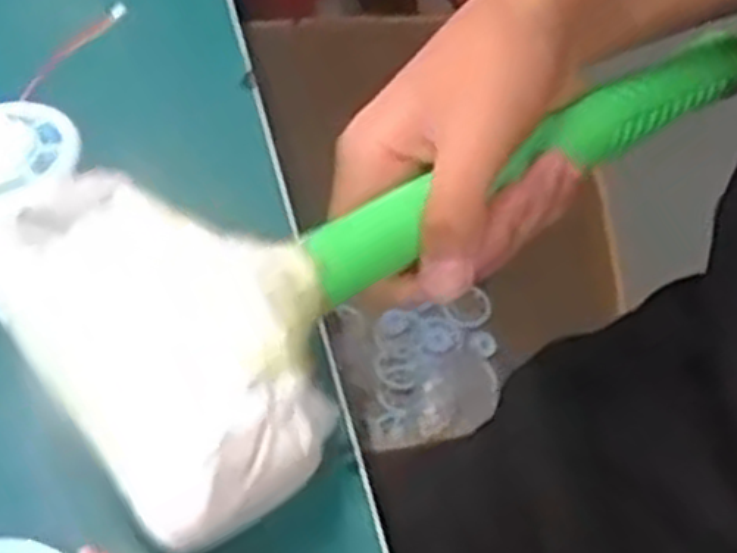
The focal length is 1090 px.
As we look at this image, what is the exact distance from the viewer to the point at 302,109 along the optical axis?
3.122 ft

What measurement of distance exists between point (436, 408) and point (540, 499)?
0.64m

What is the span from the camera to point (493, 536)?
0.51 m

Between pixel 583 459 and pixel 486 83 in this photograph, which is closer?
pixel 486 83

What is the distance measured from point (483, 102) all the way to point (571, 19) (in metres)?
0.06

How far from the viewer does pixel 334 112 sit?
965 millimetres

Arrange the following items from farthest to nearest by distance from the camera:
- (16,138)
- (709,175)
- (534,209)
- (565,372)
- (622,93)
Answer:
(709,175)
(565,372)
(622,93)
(534,209)
(16,138)

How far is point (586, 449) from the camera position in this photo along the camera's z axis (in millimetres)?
517

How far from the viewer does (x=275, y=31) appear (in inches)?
36.33

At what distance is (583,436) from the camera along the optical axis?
52.9 cm

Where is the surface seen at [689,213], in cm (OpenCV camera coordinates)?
(22.1, -4.3, 75.4)

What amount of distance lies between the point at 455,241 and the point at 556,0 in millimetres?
100

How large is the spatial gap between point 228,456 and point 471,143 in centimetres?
14.0

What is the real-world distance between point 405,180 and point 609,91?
0.10 metres

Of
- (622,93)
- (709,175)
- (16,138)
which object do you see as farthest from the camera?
(709,175)

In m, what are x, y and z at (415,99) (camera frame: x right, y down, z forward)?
(0.017, -0.063, 0.393)

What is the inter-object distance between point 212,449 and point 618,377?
29.9 centimetres

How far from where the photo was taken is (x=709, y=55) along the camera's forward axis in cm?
47.3

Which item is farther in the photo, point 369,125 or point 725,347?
point 725,347

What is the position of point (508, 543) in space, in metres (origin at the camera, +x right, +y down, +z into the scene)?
(0.064, 0.121, 0.495)

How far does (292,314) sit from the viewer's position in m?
0.33

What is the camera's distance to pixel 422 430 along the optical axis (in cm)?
114.6

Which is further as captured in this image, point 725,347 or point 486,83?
point 725,347
